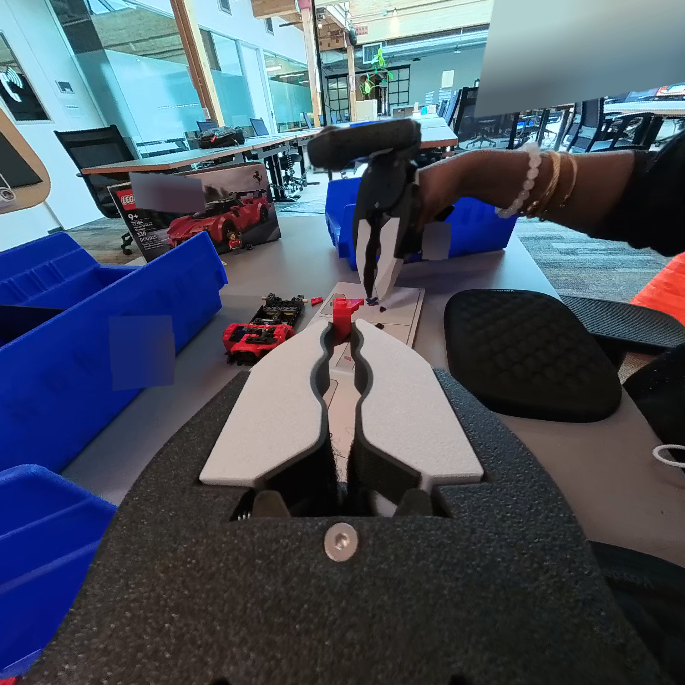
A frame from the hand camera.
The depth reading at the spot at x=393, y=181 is 298 millimeters.
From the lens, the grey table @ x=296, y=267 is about 502 millimeters away.
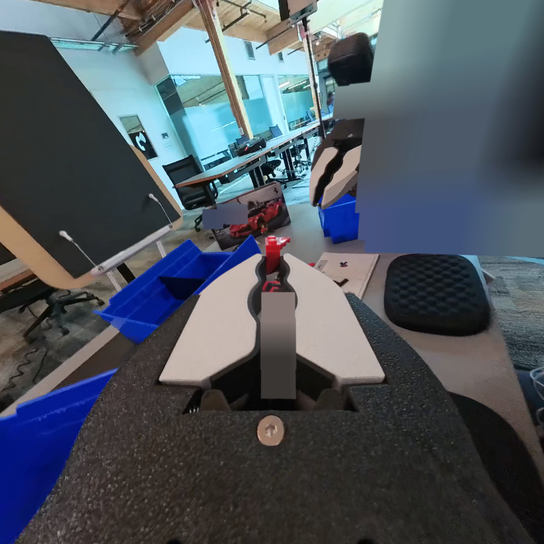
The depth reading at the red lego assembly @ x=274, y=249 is 129 millimeters.
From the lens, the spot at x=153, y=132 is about 4846 millimeters away.
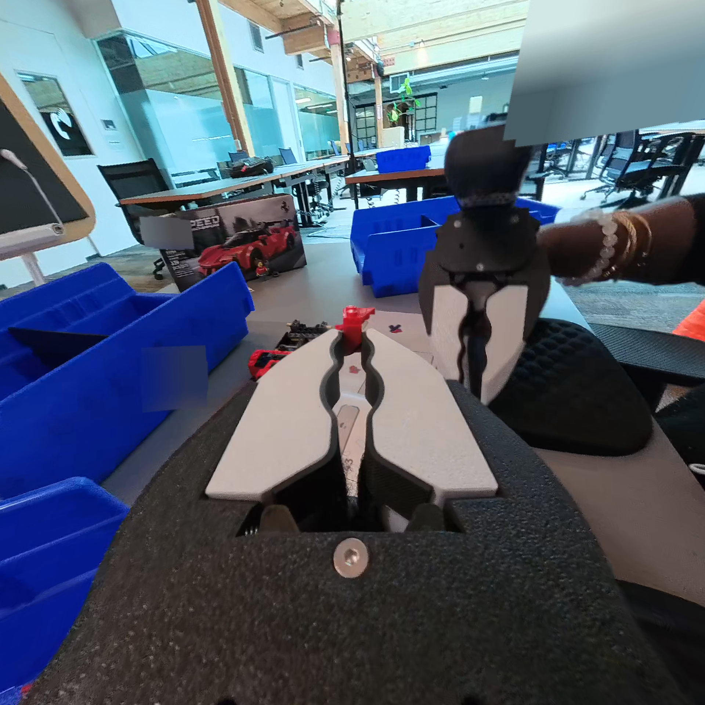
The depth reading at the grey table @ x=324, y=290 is 537 millimeters.
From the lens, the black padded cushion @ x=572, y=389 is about 245 millimeters away.
